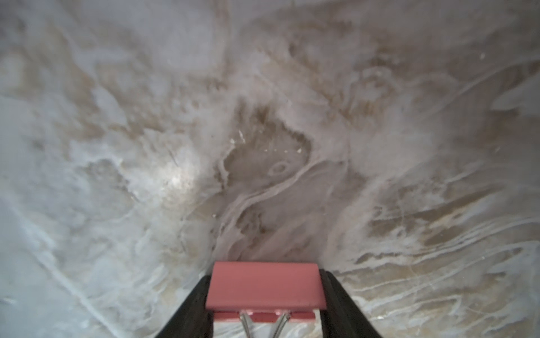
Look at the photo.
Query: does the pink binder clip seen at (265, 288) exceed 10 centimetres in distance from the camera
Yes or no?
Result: No
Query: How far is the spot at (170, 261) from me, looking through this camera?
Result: About 9 centimetres
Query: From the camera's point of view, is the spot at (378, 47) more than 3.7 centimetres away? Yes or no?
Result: Yes
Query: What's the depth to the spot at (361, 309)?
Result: About 11 centimetres
